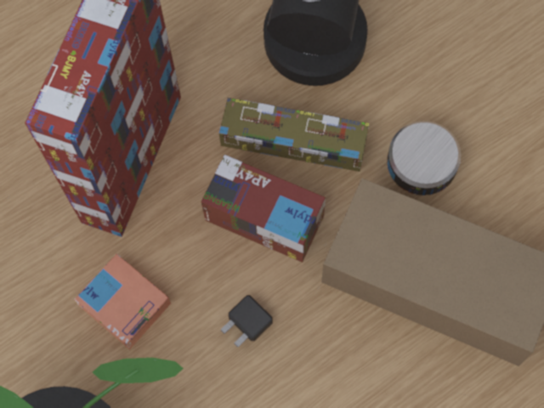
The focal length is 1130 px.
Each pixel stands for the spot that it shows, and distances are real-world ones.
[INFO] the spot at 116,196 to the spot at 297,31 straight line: 1 foot
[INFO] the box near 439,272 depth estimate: 4 feet
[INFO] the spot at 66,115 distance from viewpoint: 3 feet
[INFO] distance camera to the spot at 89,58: 4 feet
